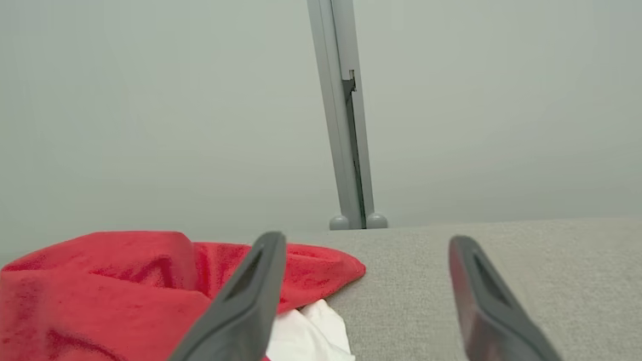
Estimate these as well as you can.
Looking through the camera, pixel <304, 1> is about 0.659 metres away.
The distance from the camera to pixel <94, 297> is 0.218 metres.
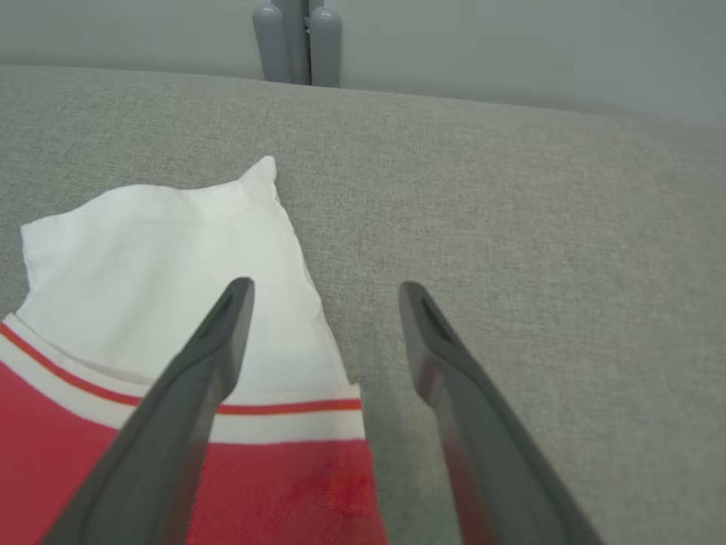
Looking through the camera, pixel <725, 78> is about 0.441 metres away.
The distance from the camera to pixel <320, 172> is 0.192 metres.
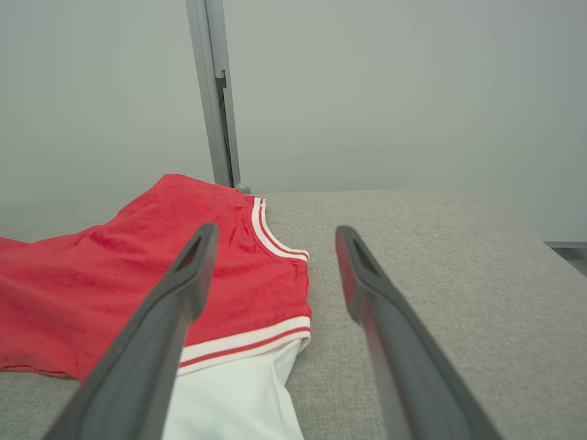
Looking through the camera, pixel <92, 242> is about 0.300 metres away.
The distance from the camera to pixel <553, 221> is 0.806 metres.
